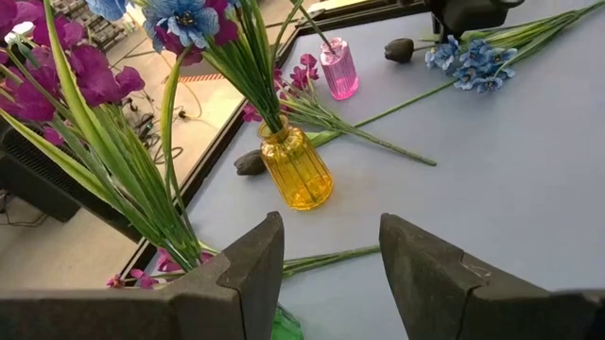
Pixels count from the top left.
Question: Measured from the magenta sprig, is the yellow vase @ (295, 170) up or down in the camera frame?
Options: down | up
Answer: down

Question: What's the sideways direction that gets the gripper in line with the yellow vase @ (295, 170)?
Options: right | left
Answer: left

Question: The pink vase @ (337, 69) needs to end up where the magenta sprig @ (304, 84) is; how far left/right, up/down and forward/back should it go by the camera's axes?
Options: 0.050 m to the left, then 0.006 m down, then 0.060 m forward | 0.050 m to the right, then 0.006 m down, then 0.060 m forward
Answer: 0.050 m to the left, then 0.006 m down, then 0.060 m forward

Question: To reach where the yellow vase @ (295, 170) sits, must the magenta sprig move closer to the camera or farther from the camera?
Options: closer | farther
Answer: closer

